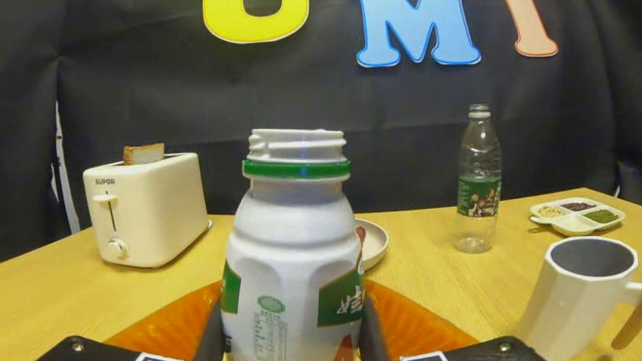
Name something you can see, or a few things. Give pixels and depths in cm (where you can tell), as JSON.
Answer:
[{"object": "bottle", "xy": [294, 290], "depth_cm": 9.5}, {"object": "cup", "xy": [577, 300]}, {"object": "orange coaster", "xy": [416, 324], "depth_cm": 10.1}, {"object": "desk", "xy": [34, 304]}]

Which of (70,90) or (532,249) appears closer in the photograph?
(532,249)

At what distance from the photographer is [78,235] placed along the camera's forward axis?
486mm

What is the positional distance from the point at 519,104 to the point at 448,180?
32.8 centimetres

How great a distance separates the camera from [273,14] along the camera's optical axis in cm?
68.3

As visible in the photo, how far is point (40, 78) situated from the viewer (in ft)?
1.89

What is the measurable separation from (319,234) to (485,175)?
1.234 ft

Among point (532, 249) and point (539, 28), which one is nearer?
point (532, 249)

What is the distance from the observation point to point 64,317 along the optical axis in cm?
21.9

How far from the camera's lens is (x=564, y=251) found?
176 mm

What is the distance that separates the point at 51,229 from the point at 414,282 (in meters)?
0.92

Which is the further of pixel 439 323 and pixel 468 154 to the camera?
pixel 468 154

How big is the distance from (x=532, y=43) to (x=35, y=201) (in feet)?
4.92

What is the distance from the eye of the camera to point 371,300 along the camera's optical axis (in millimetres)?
123

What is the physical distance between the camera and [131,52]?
666 mm

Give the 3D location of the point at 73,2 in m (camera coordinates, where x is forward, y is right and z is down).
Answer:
(0.607, -0.757, -0.613)

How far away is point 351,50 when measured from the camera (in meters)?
0.71

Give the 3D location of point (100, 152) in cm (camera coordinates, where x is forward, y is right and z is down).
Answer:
(71.1, -58.8, -7.4)
